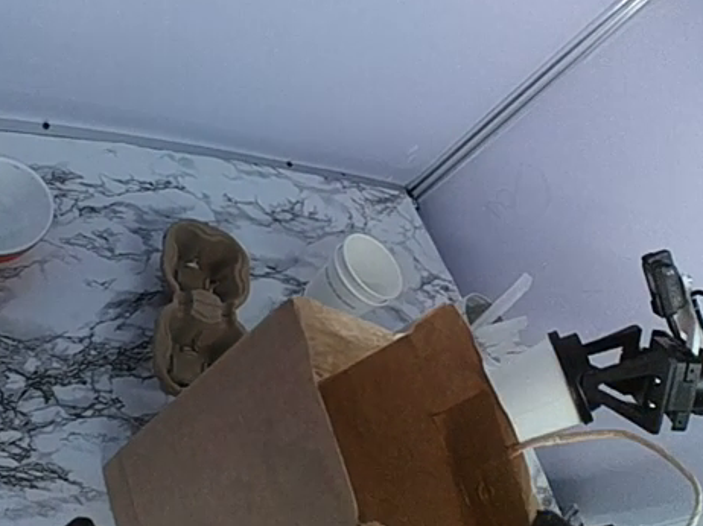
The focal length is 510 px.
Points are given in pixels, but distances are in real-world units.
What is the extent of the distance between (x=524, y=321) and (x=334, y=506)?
0.414 meters

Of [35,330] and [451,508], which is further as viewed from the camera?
[35,330]

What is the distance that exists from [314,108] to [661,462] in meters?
0.834

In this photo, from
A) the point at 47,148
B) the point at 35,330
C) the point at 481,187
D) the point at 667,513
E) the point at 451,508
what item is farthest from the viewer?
the point at 481,187

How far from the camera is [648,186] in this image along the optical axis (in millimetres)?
788

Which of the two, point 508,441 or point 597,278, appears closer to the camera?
point 508,441

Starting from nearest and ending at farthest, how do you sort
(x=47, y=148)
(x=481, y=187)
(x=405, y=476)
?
(x=405, y=476) < (x=47, y=148) < (x=481, y=187)

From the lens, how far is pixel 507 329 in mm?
558

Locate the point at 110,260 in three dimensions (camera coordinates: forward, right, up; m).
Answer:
(0.511, -0.259, 0.004)

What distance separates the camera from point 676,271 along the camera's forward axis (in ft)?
1.238

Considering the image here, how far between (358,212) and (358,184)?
0.079 meters

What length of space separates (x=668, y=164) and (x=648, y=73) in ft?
0.561

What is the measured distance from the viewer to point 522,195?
3.147 feet

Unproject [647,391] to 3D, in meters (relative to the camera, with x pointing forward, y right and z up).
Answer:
(0.373, 0.249, -0.104)

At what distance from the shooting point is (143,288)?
0.521m

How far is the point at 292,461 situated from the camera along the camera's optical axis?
19.7 centimetres

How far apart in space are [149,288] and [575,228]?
72.9 centimetres

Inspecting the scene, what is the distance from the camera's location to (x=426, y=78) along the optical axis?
81.3cm

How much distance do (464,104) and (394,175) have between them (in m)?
0.212

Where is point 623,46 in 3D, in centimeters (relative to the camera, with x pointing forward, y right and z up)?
(81.2, 51.0, 40.2)

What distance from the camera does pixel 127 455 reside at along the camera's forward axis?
33.7 centimetres

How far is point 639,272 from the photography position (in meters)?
0.798

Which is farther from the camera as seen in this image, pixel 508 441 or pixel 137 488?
pixel 137 488
